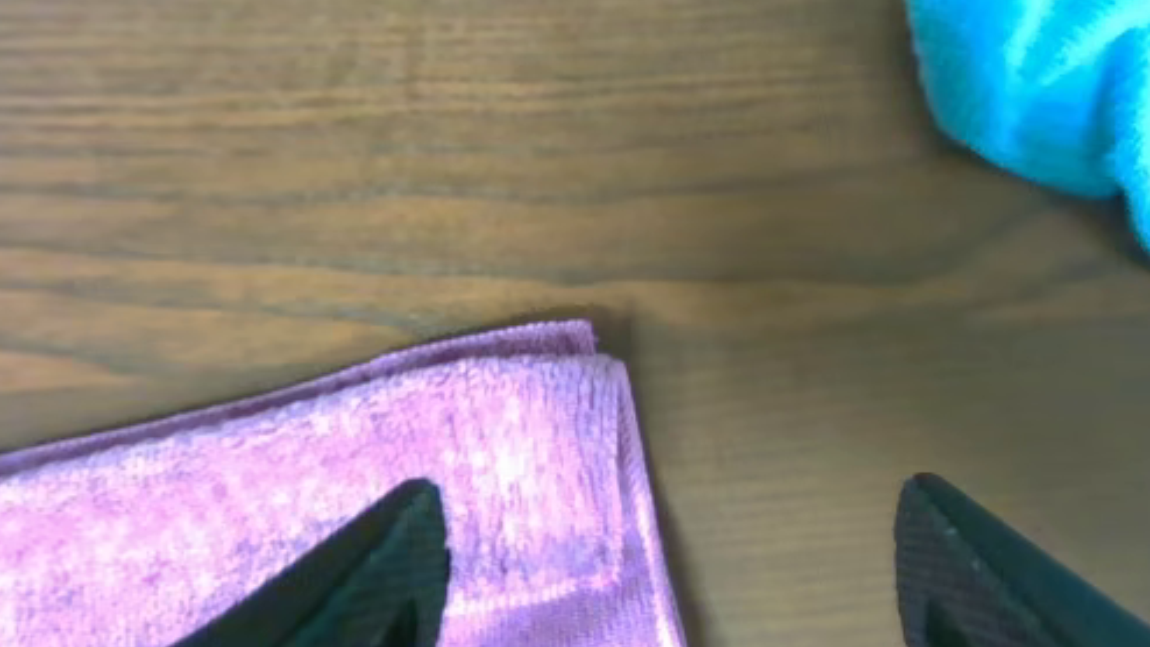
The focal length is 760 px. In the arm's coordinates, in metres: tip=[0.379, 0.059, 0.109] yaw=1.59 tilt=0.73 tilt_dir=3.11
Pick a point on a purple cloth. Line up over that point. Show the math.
Purple cloth: at (101, 536)
Spot straight below the gripper: (640, 513)
Offset right in the image ≈ -0.142 m
Offset up in the image ≈ -0.008 m
Image right, in the arm's axes = (cos(yaw), sin(yaw)) = (cos(1.59), sin(1.59)) = (-0.019, 1.000)
Image up, in the arm's axes = (-sin(yaw), cos(yaw)) = (-1.000, -0.019)
Move = offset right · image right + offset up · image up = -0.142 · (-0.019, 1.000) + (-0.008) · (-1.000, -0.019) = (0.011, -0.142) m
New position = tip + move = (0.379, 0.059) + (0.011, -0.142) = (0.390, -0.083) m
Length of the move = √(0.011² + (-0.142)²) = 0.142 m
Lined up before the move (within 0.02 m)? 0.142 ≥ 0.02, so no
